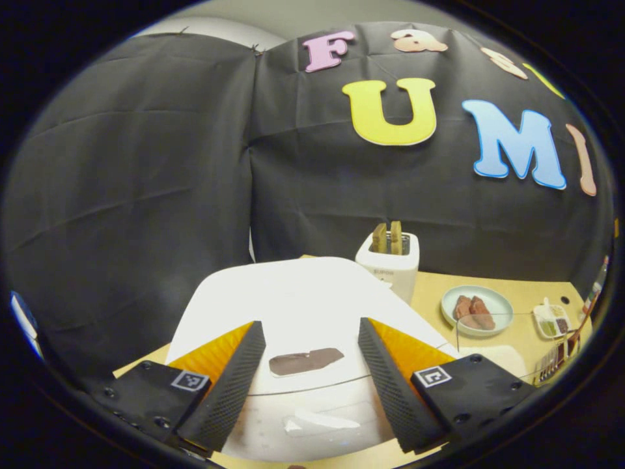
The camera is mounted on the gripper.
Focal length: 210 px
<question>Give me the depth of the point at (280, 141).
A. 787 mm
B. 1574 mm
C. 3149 mm</question>
<answer>A. 787 mm</answer>
<question>Which has the lower depth value, the point at (175, 120) or the point at (267, 102)?
A. the point at (175, 120)
B. the point at (267, 102)</question>
<answer>A. the point at (175, 120)</answer>
<question>Which is nearest the camera out of the point at (188, 257) and the point at (444, 151)?
A. the point at (188, 257)
B. the point at (444, 151)</question>
<answer>B. the point at (444, 151)</answer>
<question>Please tell me the depth of the point at (397, 284) as seen from the camera.
A. 392 mm
B. 198 mm
C. 100 mm</question>
<answer>A. 392 mm</answer>
<question>Please compute the straight-line distance between the point at (175, 120) and the point at (267, 102).
A. 878 mm
B. 204 mm
C. 423 mm</question>
<answer>C. 423 mm</answer>
<question>What's the 3D distance the point at (280, 141) to the point at (444, 151)?
A. 631 mm
B. 997 mm</question>
<answer>A. 631 mm</answer>
